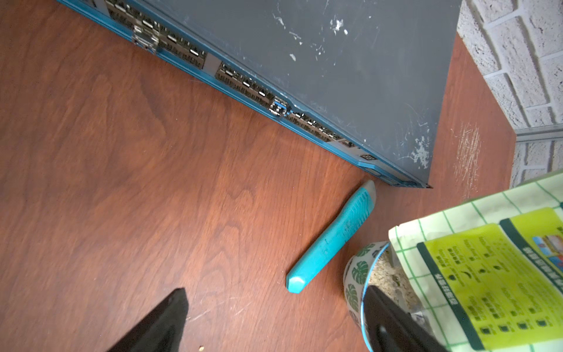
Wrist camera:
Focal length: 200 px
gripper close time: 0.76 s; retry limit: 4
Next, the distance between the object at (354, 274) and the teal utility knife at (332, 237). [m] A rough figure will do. Approximately 0.04 m
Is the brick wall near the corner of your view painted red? No, the bricks there are white.
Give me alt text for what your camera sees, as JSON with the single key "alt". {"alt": "A wooden surface seen from above, with a teal handheld tool, a patterned round container, a checked item with a yellow label and a scuffed dark panel with blue edging."}
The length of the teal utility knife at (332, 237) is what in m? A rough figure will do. Approximately 0.16 m
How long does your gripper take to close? 0.76 s
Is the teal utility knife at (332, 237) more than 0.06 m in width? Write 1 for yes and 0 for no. 0
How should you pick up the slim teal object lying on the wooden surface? Close your fingers across its narrow middle and keep clear of its ends, in case one holds a blade.
